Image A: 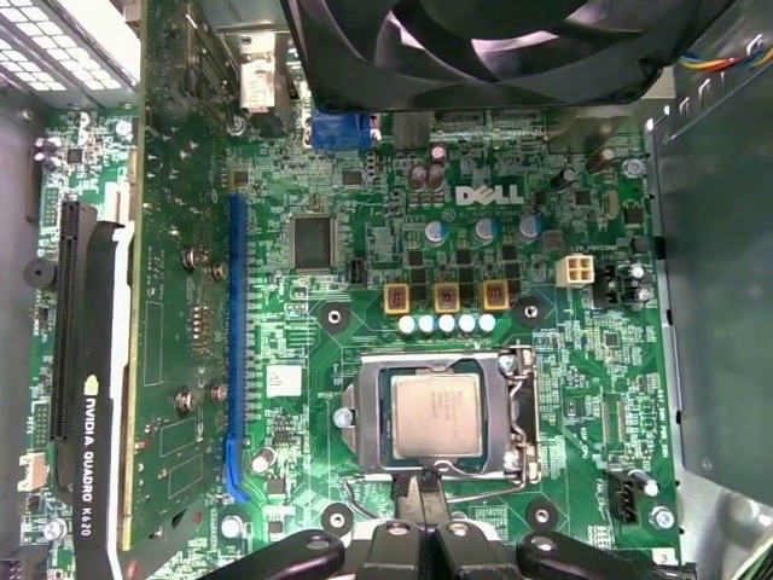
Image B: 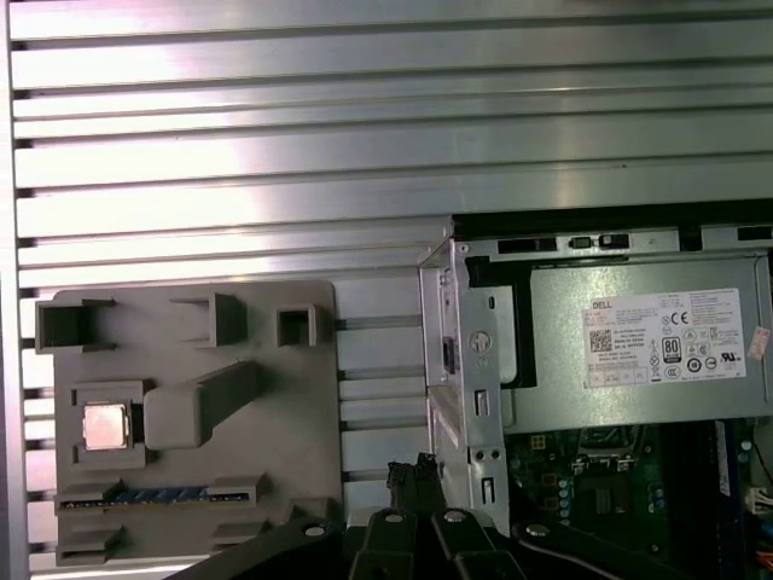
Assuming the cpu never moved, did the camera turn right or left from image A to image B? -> right
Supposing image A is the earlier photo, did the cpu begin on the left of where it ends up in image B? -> no
